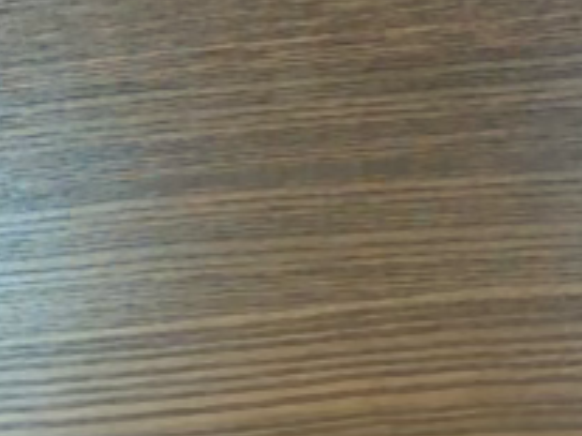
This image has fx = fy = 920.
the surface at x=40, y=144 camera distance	7.3 inches
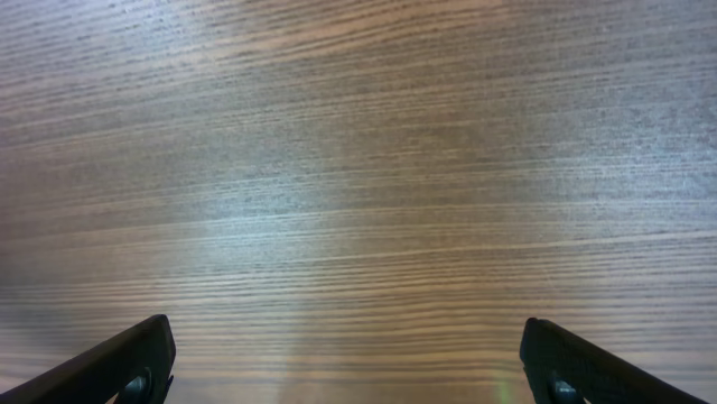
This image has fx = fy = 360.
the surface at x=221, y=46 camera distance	6.4 inches
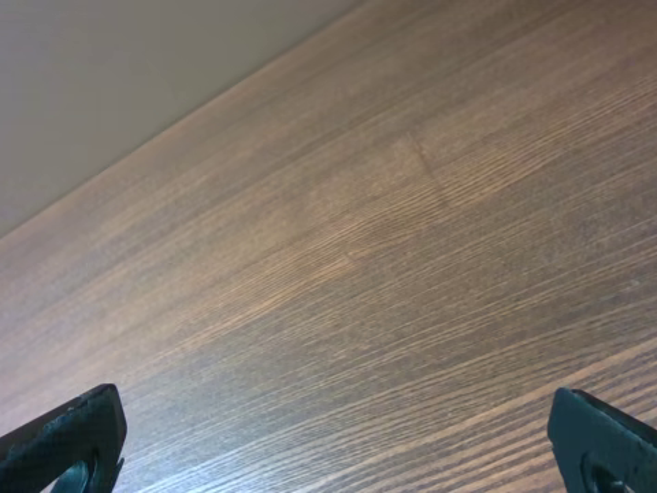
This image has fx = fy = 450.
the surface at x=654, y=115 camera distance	9.7 inches
